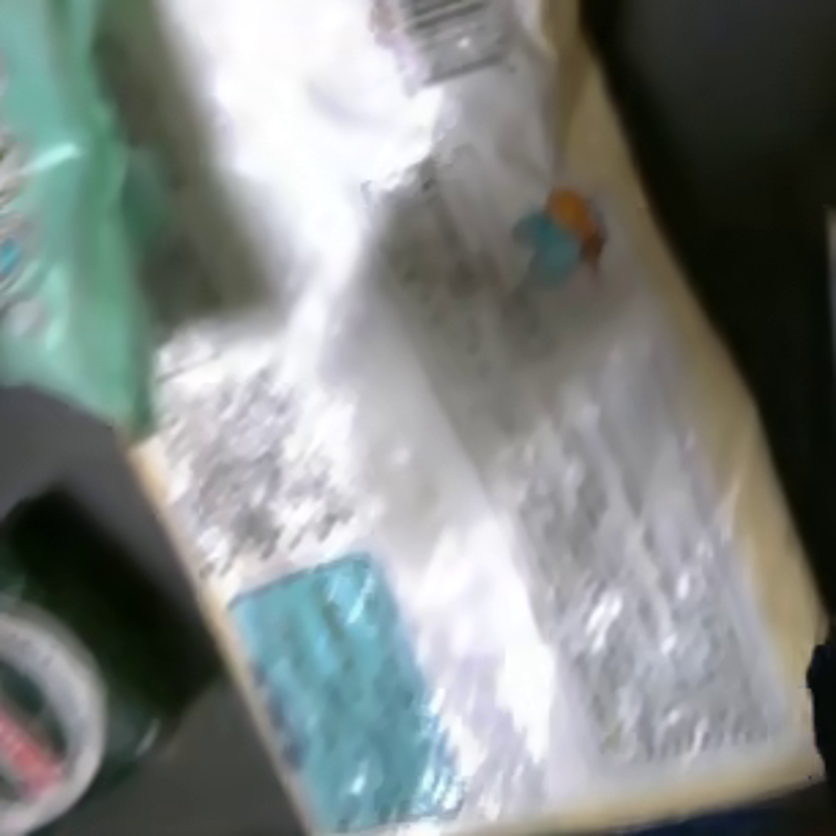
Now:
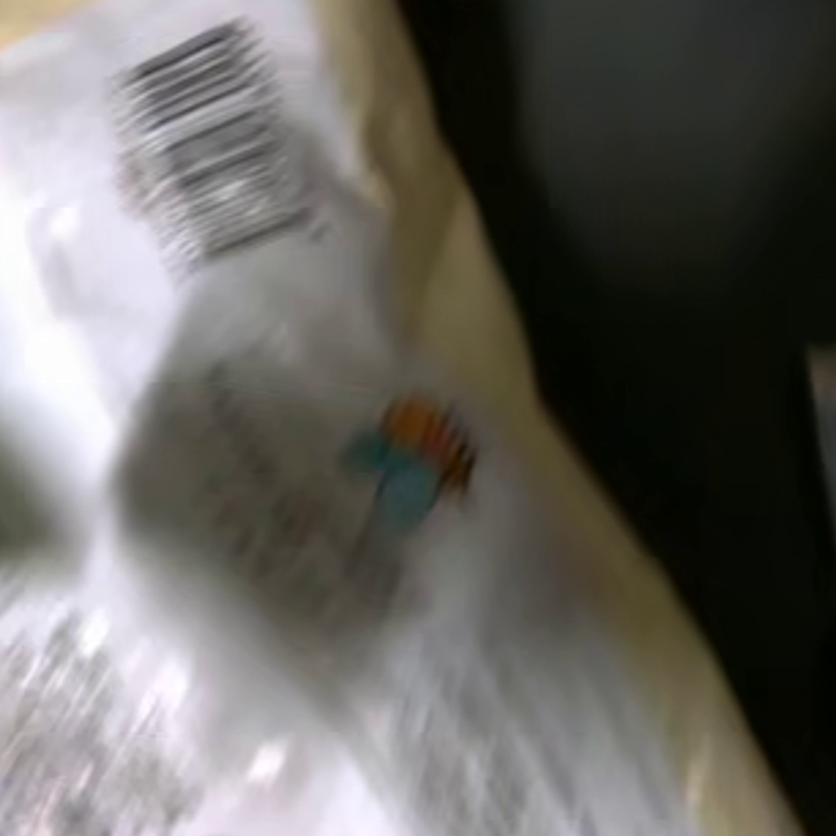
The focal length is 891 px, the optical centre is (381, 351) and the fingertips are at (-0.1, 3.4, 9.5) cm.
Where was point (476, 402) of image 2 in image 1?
[606, 201]
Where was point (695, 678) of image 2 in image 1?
[741, 418]
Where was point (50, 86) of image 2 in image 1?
out of view
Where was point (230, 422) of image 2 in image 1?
[433, 201]
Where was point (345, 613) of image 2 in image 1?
[493, 355]
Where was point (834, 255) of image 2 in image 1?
out of view
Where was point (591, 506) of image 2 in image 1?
[674, 293]
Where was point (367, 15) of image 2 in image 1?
out of view
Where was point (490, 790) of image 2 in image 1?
[581, 498]
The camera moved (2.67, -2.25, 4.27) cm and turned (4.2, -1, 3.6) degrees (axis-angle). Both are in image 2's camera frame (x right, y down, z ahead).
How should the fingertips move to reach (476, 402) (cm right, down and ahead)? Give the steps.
Match in image 1: (606, 201)
Lens distortion: small
Corrected for the turn = (606, 201) rotated by (-4.2, 1, -3.6) degrees = (612, 253)
Disparity in y = 253 − 402 = -149 px
Pixels from centre = 253 − 351 = -98 px
Depth = (focal length × move down − pixels from centre × move ahead) ÷ disparity = (891 × (-2.25) − (-98) × 4.27) ÷ (-149) = (-2004.75 − (-418.46)) ÷ (-149) = -1586.29 ÷ (-149) = 10.6 cm
Right of the camera = (x − centre x) × depth ÷ focal length = (476 − 381) × 10.6 ÷ 891 = 1.1 cm
Down from the camera = (y − centre y) × depth ÷ focal length = (402 − 351) × 10.6 ÷ 891 = 0.6 cm
Offset = (right, down, depth) − fingertips = (1.1, 0.6, 10.6) − (-0.1, 3.4, 9.5) = (1.2, -2.8, 1.1) cm
Is that point where the fingertips would close? no
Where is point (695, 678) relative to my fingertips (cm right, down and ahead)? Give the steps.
Match in image 1: (741, 418)
Lens distortion: small
Corrected for the turn = (741, 418) rotated by (-4.2, 1, -3.6) degrees = (768, 461)
Disparity in y = 461 − 678 = -217 px
Pixels from centre = 461 − 351 = 110 px
Depth = (focal length × move down − pixels from centre × move ahead) ÷ disparity = (891 × (-2.25) − 110 × 4.27) ÷ (-217) = (-2004.75 − 469.7) ÷ (-217) = -2474.45 ÷ (-217) = 11.4 cm
Right of the camera = (x − centre x) × depth ÷ focal length = (695 − 381) × 11.4 ÷ 891 = 4.0 cm
Down from the camera = (y − centre y) × depth ÷ focal length = (678 − 351) × 11.4 ÷ 891 = 4.2 cm
Offset = (right, down, depth) − fingertips = (4.0, 4.2, 11.4) − (-0.1, 3.4, 9.5) = (4.1, 0.8, 1.9) cm
Is that point where the fingertips would close? maybe
